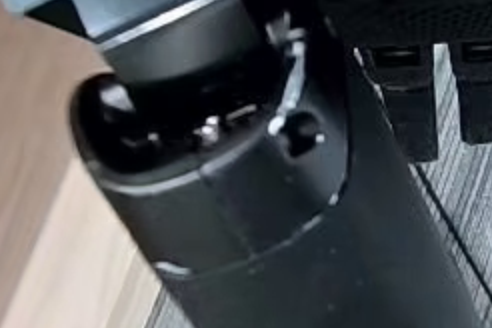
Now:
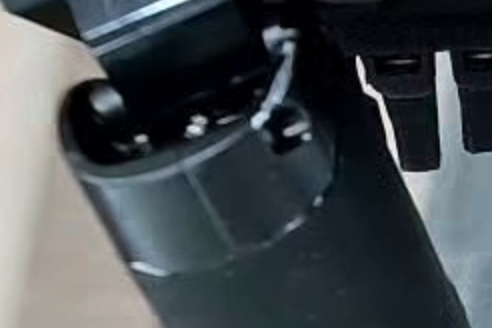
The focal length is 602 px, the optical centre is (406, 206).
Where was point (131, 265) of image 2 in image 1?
on the gripper
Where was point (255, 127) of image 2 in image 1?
moved
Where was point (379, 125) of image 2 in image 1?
on the gripper
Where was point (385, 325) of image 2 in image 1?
on the gripper
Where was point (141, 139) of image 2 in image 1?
on the gripper
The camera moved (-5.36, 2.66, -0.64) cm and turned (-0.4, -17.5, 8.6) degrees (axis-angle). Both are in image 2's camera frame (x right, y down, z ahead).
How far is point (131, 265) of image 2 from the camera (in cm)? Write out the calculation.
Match in image 1: it moves with the camera, so can't triangulate
Estimated depth ≈ 6.9 cm
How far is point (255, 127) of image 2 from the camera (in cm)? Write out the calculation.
Match in image 1: it moved, so can't triangulate
Estimated depth ≈ 6.1 cm
